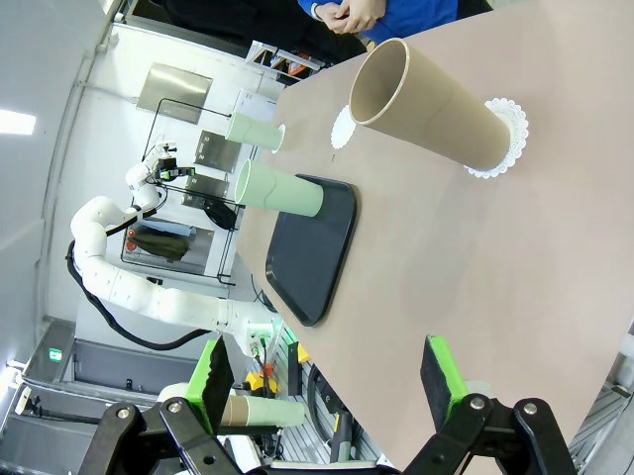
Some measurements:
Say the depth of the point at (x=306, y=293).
0.68m.
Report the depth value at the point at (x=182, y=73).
3.78m.
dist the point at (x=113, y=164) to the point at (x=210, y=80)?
1.55m.
